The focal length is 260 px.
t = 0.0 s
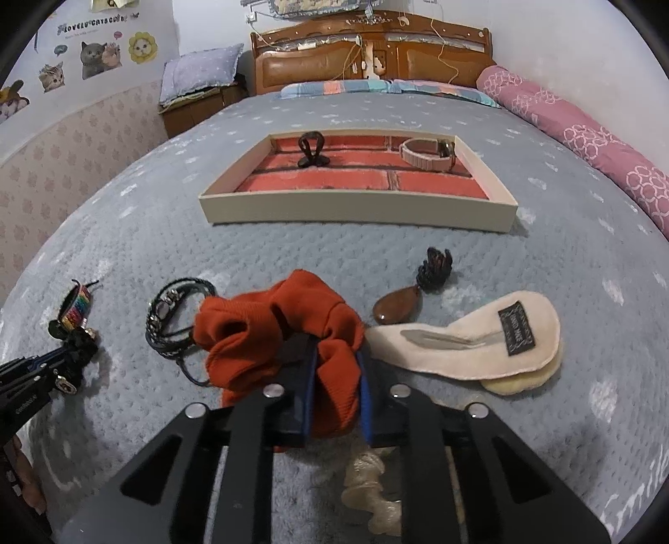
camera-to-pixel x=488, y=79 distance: 104.0 cm
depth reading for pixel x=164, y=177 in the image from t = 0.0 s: 41.5 cm
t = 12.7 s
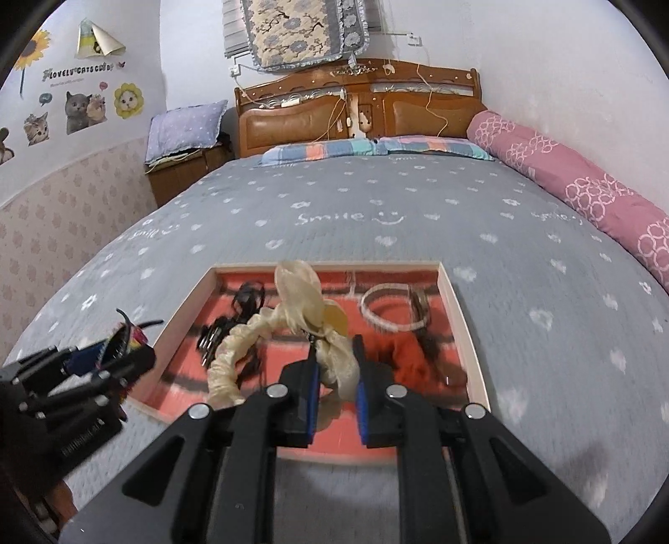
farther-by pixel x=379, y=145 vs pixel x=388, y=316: 93.5 cm
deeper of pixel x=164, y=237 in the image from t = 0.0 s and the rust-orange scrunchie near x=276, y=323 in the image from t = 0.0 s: pixel x=164, y=237 in the image from t = 0.0 s
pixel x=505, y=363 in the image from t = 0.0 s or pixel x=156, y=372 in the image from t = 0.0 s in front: pixel x=505, y=363 in the image from t = 0.0 s
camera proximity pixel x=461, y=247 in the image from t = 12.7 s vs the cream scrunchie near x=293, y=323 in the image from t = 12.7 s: the cream scrunchie near x=293, y=323 in the image from t = 12.7 s
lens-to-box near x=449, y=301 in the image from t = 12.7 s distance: 27.4 cm
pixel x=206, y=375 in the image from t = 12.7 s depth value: 23.6 cm
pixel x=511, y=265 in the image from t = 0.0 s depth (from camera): 19.0 cm
